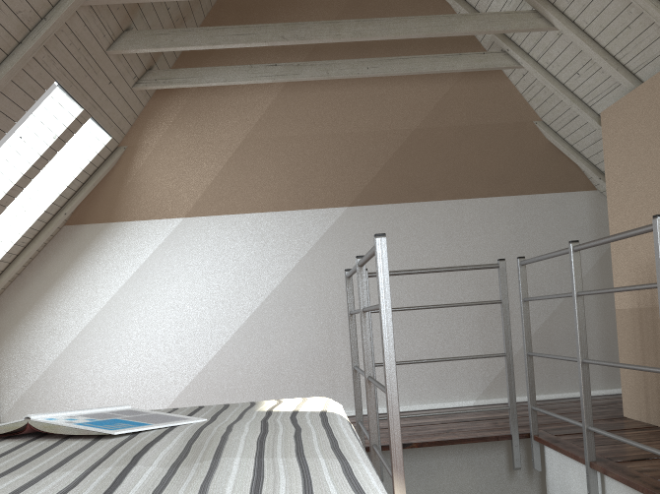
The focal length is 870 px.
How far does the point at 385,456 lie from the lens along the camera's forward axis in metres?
4.28

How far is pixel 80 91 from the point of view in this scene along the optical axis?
13.4ft

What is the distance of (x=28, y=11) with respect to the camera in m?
3.19

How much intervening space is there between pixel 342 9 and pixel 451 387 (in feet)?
7.63

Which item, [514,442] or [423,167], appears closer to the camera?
[514,442]

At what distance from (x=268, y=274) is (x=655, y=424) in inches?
97.2

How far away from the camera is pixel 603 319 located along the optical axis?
5.41 m

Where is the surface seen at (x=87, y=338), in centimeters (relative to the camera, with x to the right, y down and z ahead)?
(-147, 56, 528)

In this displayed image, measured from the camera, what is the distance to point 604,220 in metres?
5.46

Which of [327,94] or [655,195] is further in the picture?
[327,94]

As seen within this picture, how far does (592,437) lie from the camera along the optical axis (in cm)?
314

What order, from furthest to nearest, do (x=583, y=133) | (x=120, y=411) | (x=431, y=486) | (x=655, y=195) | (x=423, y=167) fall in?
(x=423, y=167), (x=583, y=133), (x=431, y=486), (x=655, y=195), (x=120, y=411)

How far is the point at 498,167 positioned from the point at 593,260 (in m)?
0.85

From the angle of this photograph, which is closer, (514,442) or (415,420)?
(514,442)

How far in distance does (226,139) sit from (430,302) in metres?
1.59

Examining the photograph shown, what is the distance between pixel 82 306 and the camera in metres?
5.30

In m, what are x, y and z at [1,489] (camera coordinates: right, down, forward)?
(-0.29, 0.22, 0.77)

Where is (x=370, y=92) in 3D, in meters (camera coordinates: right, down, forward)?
(0.24, -0.88, 5.04)

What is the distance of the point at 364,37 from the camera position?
4.05 meters

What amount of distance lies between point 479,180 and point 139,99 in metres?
2.07

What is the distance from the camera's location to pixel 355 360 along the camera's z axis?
12.8ft

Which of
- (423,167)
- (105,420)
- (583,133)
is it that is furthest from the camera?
(423,167)

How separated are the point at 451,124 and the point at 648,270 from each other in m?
1.69
